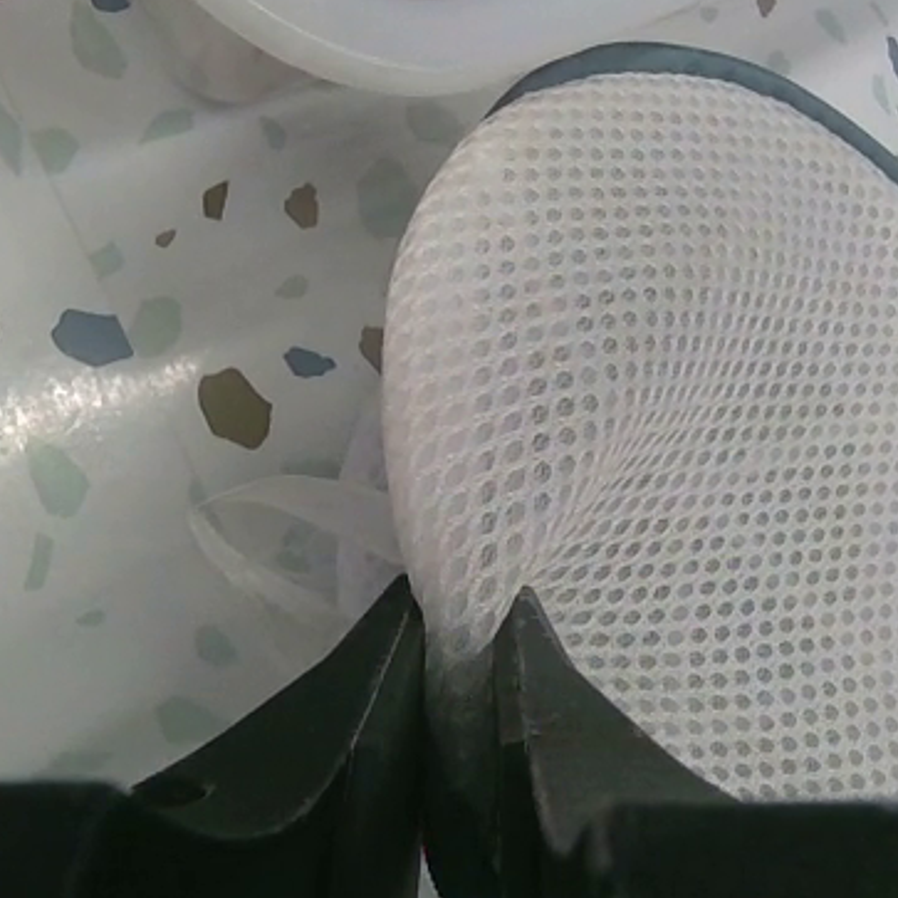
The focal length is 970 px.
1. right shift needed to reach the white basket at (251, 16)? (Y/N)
N
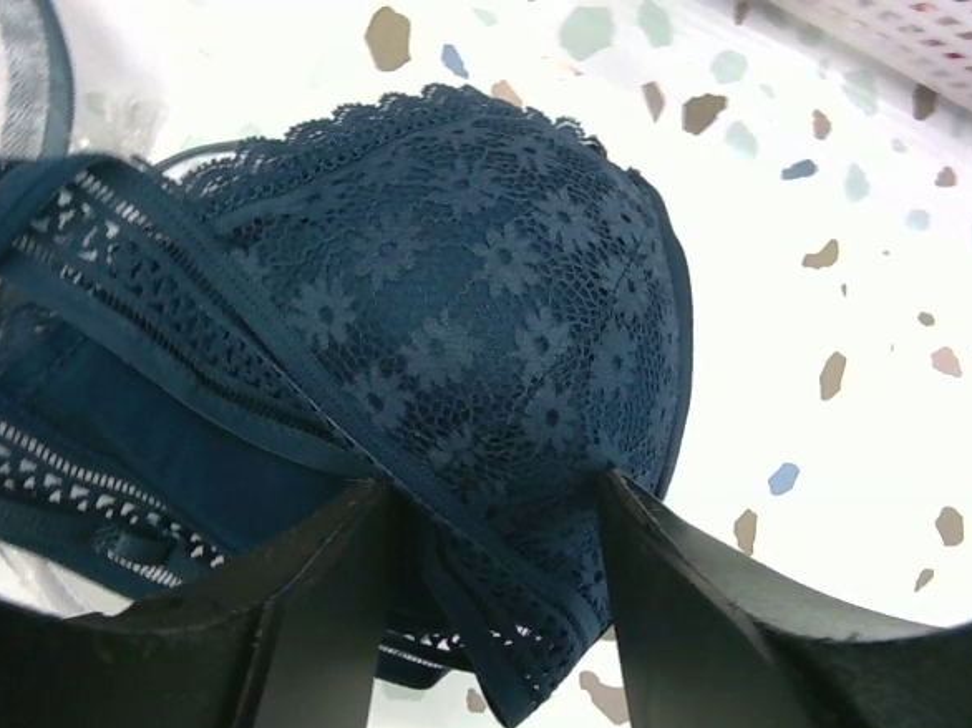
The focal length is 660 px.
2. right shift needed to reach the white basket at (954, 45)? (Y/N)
Y
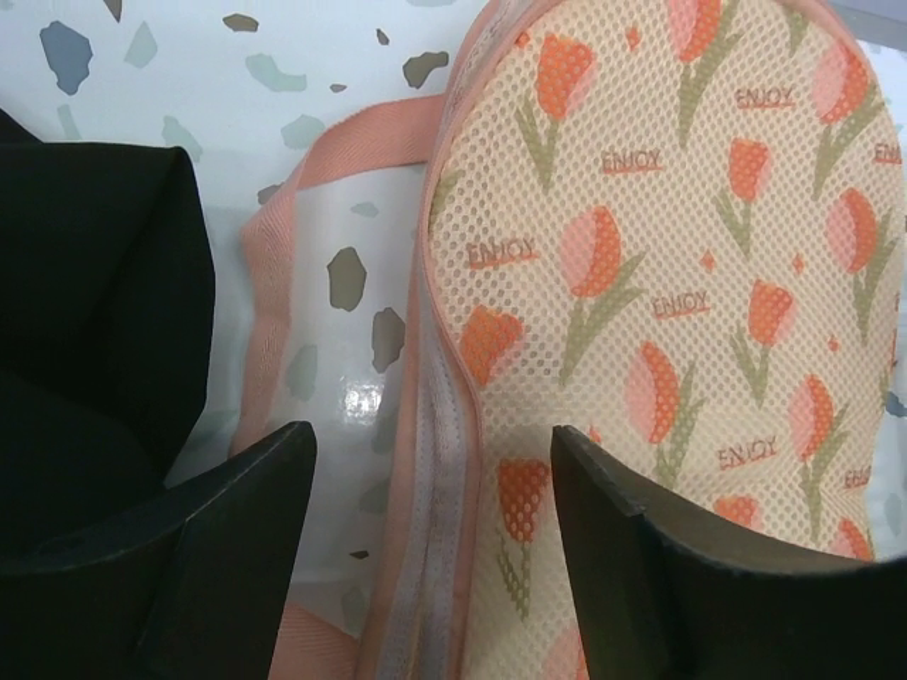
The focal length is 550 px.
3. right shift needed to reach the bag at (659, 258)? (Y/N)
Y
